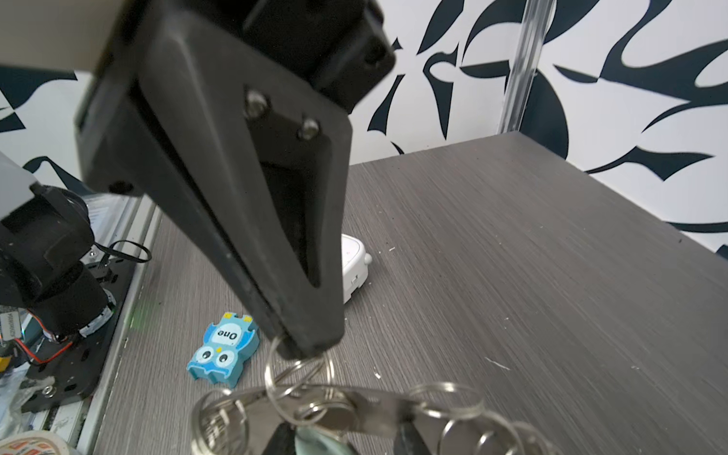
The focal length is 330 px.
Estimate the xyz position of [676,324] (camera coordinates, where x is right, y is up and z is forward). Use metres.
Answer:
(0.319, -0.094, 0.344)

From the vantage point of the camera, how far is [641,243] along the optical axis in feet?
1.434

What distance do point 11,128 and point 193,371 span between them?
530mm

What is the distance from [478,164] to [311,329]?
59.1 centimetres

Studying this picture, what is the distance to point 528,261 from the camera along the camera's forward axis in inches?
16.54

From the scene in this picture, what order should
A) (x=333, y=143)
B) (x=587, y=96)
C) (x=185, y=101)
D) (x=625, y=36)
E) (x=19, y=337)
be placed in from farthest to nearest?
(x=587, y=96) > (x=625, y=36) > (x=19, y=337) > (x=333, y=143) > (x=185, y=101)

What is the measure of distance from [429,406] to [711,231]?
1.875 feet

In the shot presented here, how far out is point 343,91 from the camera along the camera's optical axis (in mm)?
116

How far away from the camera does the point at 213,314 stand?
0.365 metres

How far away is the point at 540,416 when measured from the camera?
27.4 centimetres

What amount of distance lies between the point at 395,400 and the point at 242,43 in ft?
0.323

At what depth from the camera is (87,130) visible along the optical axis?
10.1cm

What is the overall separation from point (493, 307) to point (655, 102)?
39.3 centimetres

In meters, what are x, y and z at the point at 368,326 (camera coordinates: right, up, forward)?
(0.004, -0.102, 0.348)

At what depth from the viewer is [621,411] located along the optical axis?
27.8 centimetres

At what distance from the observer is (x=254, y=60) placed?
3.53 inches

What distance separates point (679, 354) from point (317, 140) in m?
0.403

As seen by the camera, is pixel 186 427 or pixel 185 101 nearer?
pixel 185 101

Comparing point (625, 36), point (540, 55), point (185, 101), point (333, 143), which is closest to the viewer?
point (185, 101)

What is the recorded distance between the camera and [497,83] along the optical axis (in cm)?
72.0

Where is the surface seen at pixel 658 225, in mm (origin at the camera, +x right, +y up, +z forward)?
(399, 1, 465)

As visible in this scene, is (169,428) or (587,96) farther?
(587,96)

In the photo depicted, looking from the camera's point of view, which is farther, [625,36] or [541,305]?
[625,36]
